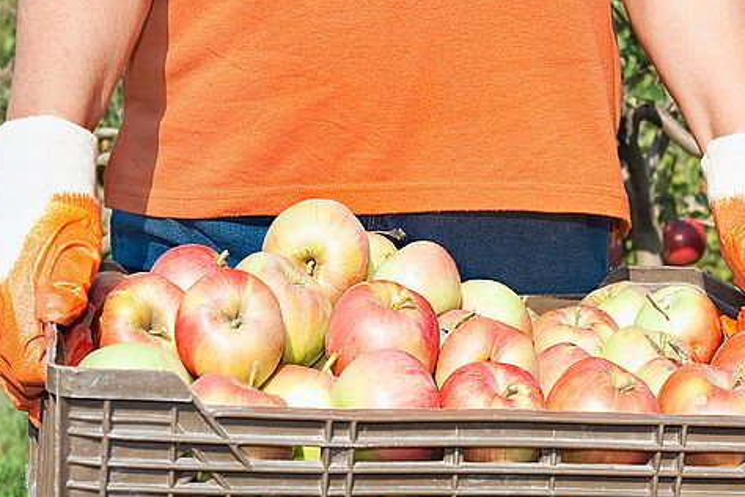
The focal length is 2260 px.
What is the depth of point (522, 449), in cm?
150.6
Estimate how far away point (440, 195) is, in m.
1.807
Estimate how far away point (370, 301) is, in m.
1.673
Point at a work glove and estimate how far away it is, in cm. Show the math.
Location: (35, 247)
Edges: (16, 404), (51, 115)
Size in the image = √((51 - 16)² + (404 - 115)²) = 291 px
Physical size ≈ 20.9 cm
Distance from the camera = focal length × physical size / size in the image = 2260 × 20.9 / 291 = 162.3 cm
